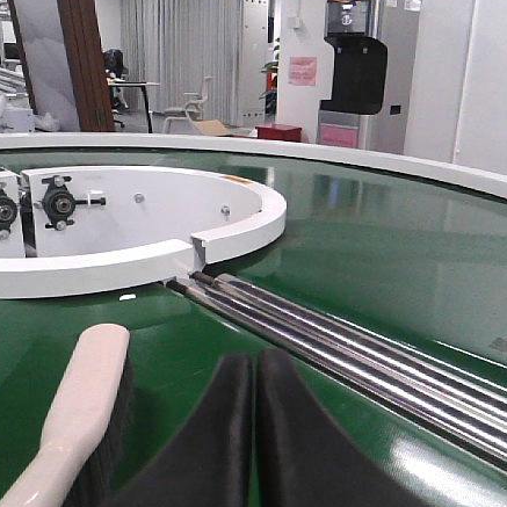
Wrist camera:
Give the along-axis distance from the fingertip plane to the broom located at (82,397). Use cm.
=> 19.3 cm
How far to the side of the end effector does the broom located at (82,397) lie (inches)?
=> 3.9 in left
